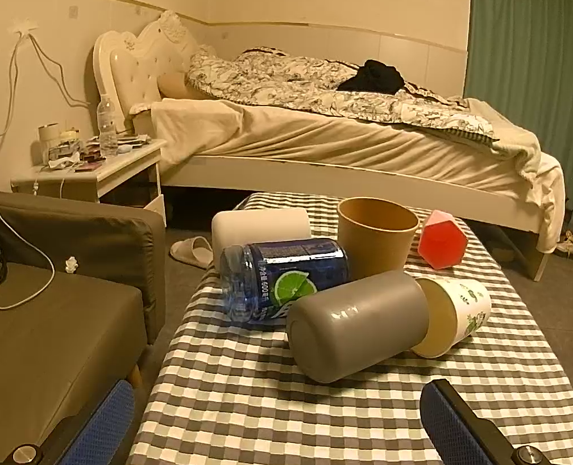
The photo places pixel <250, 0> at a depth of 2377 mm.
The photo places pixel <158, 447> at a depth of 189 mm.
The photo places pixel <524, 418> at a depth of 217 mm.
